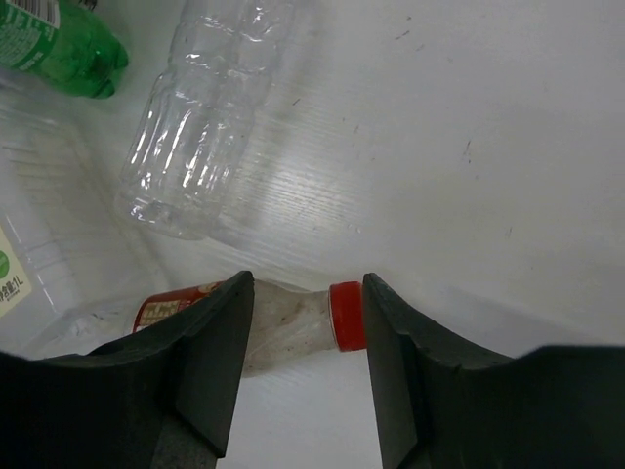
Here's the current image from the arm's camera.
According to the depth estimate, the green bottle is 9.1 inches from the camera.
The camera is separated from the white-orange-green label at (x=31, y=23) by 8.6 inches.
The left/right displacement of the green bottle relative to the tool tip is 6.3 inches to the left.
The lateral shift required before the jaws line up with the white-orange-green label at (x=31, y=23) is 6.3 inches to the left.
